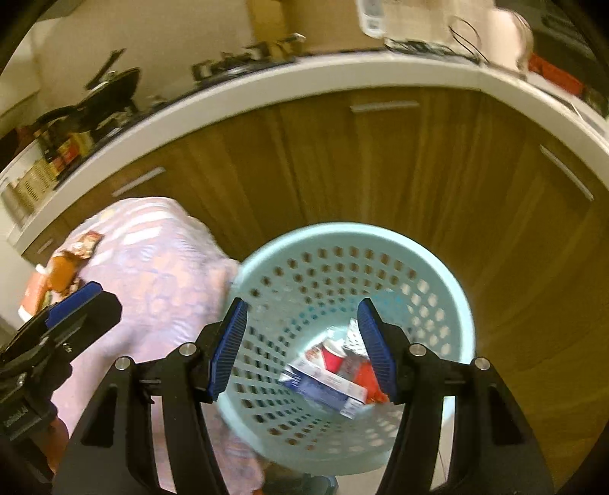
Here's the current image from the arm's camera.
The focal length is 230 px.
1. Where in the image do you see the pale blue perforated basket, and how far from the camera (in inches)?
(x=449, y=289), 8 inches
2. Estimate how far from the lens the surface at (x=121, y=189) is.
It's 14 inches away.
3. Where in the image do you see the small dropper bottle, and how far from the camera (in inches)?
I can't tell, because I don't see any small dropper bottle.
